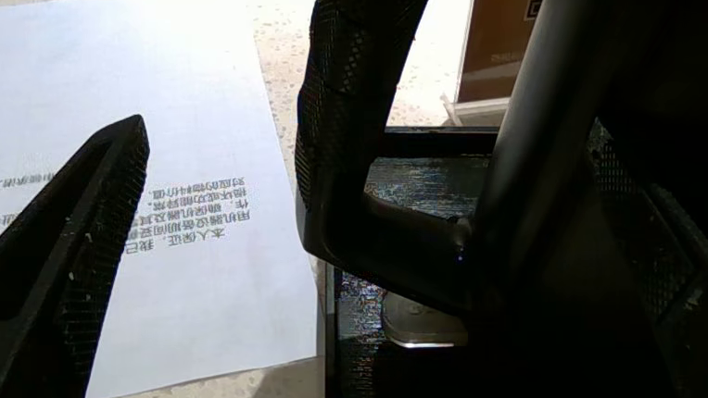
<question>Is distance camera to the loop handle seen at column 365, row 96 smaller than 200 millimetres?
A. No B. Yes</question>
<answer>B</answer>
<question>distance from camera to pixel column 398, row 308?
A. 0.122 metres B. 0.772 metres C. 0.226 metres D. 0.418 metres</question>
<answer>C</answer>
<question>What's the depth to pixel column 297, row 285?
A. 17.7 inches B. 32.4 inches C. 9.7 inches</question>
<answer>C</answer>
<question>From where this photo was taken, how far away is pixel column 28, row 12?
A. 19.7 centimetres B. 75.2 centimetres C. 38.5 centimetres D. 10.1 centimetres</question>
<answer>C</answer>
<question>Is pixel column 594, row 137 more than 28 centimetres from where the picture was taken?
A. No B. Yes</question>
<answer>A</answer>
